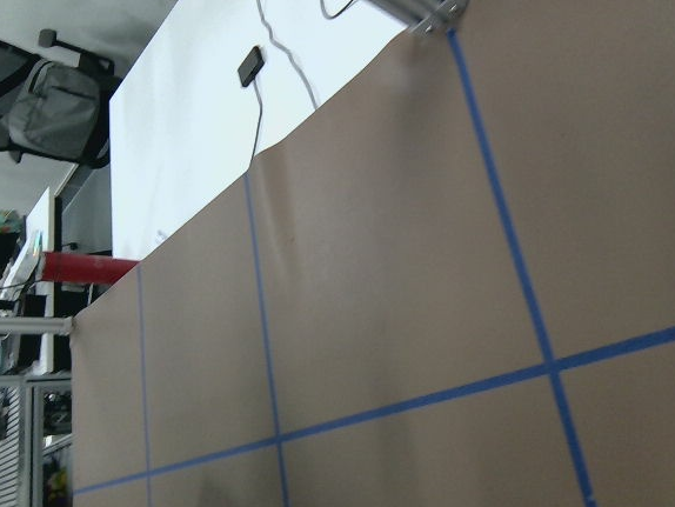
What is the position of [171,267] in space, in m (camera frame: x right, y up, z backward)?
(-0.307, -0.026, -1.013)

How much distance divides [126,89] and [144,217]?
17.23 inches

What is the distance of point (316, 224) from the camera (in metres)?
0.712

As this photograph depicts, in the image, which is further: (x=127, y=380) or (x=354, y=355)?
(x=127, y=380)

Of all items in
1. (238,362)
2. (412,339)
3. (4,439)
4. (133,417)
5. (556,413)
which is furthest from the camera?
(4,439)

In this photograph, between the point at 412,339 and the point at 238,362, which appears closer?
the point at 412,339

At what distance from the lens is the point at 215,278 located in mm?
888

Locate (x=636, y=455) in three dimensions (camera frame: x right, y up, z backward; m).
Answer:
(0.227, -0.153, -0.404)

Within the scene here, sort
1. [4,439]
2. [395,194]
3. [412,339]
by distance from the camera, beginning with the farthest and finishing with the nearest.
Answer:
[4,439] > [395,194] > [412,339]

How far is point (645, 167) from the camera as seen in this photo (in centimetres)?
42.1

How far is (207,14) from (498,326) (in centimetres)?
105.7

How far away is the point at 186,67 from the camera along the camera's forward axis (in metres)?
1.291

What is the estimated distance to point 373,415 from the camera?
606mm

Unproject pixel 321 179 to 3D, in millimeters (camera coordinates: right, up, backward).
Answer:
(-21, 98, -716)

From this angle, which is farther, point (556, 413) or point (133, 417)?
point (133, 417)

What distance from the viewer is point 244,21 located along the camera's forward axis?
111.1 cm

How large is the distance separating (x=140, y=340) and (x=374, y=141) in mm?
676

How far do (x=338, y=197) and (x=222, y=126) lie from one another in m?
0.540

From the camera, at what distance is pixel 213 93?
117.8 cm

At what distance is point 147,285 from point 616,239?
884 millimetres

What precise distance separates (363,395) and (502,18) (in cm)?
42.7

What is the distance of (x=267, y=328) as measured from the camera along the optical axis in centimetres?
77.1

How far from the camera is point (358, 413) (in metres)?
0.625
